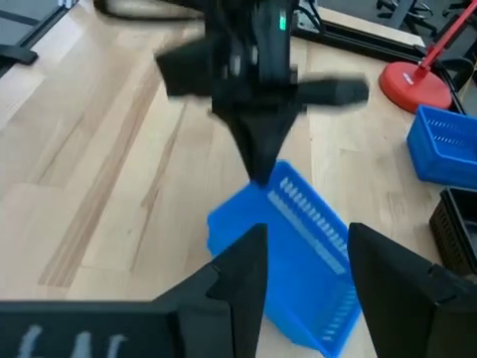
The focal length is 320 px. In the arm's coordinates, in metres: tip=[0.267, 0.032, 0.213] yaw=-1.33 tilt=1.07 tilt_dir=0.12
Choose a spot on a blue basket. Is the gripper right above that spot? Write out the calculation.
Blue basket: pixel (311, 307)
Where the gripper would land: below the picture
Offset right in the picture ~ 0.074 m
Offset up in the picture ~ 0.052 m
Picture right, in the arm's axes = (cos(yaw), sin(yaw)) = (cos(-1.33), sin(-1.33)) = (0.238, -0.971)
Picture up, in the arm's axes = (-sin(yaw), cos(yaw)) = (0.971, 0.238)
Move = offset right * picture right + offset up * picture up = 0.074 * (0.238, -0.971) + 0.052 * (0.971, 0.238) = (0.068, -0.059) m
Goal = tip + move = (0.267, 0.032) + (0.068, -0.059) = (0.335, -0.027) m
Length of the move = sqrt(0.068**2 + (-0.059)**2) = 0.090 m
Lined up (within 0.02 m)? 0.090 >= 0.02, so no
